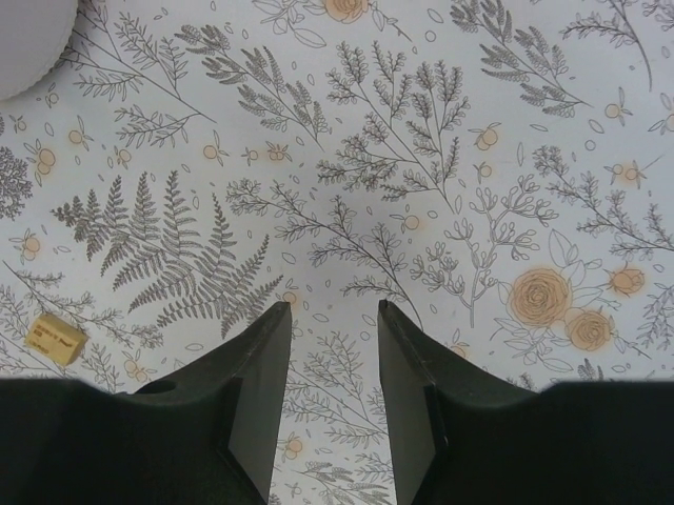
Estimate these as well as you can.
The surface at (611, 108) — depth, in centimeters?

24.4

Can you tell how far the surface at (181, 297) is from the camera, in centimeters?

27.8

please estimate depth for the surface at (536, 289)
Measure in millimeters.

266

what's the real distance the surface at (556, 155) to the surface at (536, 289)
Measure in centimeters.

8.5

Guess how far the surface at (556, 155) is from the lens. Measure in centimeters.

25.0

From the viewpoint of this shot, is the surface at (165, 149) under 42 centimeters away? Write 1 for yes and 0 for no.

1

